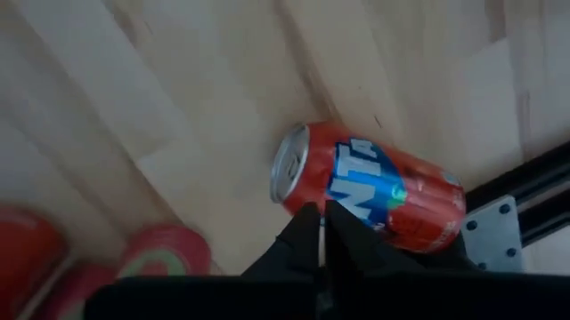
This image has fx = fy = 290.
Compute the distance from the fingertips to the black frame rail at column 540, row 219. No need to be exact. 10 inches
